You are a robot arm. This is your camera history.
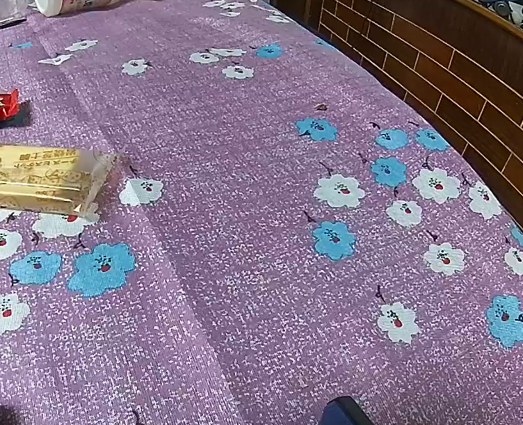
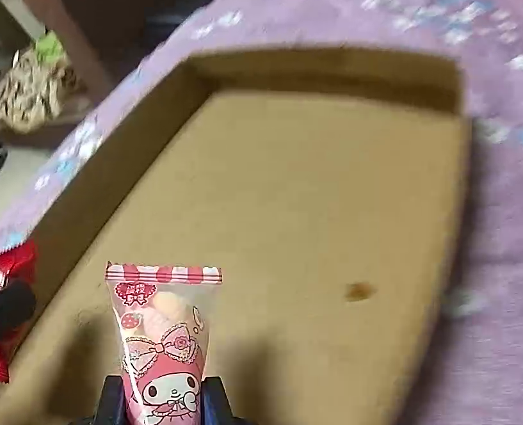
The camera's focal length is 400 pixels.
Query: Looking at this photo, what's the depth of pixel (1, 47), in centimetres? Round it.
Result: ~251 centimeters
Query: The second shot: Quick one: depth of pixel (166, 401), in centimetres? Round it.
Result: ~10 centimeters
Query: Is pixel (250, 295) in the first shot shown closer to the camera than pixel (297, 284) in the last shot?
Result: yes
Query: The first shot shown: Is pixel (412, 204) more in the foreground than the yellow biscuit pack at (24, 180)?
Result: no
